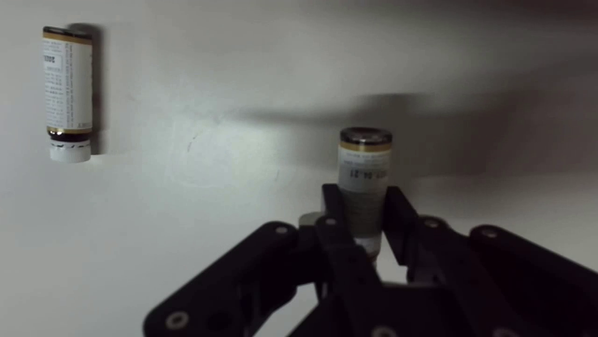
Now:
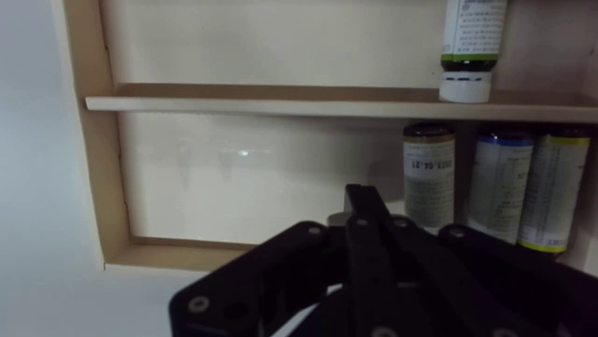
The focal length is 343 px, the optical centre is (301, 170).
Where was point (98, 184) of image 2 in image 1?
out of view
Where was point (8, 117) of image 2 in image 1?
out of view
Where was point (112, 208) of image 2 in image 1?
out of view
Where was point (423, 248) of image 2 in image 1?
on the gripper
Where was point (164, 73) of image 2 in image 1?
out of view
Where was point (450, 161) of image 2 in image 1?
moved
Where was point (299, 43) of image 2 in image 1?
out of view
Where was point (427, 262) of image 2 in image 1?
on the gripper
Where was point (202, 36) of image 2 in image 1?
out of view
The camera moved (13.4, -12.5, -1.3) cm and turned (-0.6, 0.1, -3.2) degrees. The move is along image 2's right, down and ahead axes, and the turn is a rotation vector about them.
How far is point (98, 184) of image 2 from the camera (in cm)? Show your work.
Match in image 1: out of view, so can't triangulate
Depth by eye ≈ 18.8 cm
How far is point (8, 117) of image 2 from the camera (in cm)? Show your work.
Match in image 1: out of view, so can't triangulate
Depth by eye ≈ 19.9 cm
